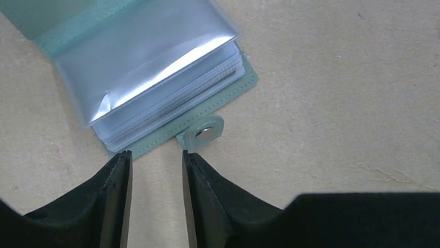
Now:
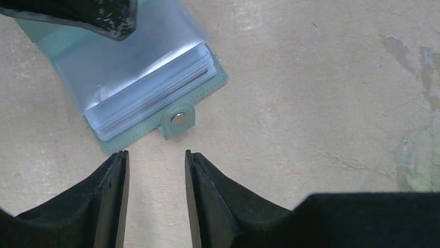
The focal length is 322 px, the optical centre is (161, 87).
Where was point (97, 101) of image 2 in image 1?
[106, 109]
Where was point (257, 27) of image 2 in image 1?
[293, 18]
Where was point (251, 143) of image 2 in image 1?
[281, 154]
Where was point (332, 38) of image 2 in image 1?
[380, 32]
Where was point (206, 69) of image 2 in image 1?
[234, 69]
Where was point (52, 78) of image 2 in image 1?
[52, 77]
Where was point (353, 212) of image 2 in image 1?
on the gripper
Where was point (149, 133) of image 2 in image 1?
[166, 142]
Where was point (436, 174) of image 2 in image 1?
out of view
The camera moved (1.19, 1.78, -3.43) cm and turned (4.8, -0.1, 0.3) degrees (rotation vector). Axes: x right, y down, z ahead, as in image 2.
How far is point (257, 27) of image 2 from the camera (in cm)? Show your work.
Match in image 1: (293, 18)
Lens distortion: small
Without the rotation = (293, 18) rotated by (-4.8, 0.1, -0.3) degrees = (291, 45)
Disparity in x = 291 − 257 = 34 px
Pixels from centre = 291 − 161 = 130 px
Depth = (focal length × move right − pixels from centre × move ahead) ÷ disparity = (322 × 1.19 − 130 × (-3.43)) ÷ 34 = (383.18 − (-445.9)) ÷ 34 = 829.08 ÷ 34 = 24.4 cm
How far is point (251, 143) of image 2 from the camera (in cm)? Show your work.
Match in image 1: (281, 154)
Lens distortion: small
Without the rotation = (281, 154) rotated by (-4.8, 0.1, -0.3) degrees = (285, 182)
Disparity in y = 182 − 143 = 39 px
Pixels from centre = 182 − 87 = 95 px
Depth = (focal length × move down − pixels from centre × move ahead) ÷ disparity = (322 × 1.78 − 95 × (-3.43)) ÷ 39 = (573.16 − (-325.85)) ÷ 39 = 899.01 ÷ 39 = 23.1 cm
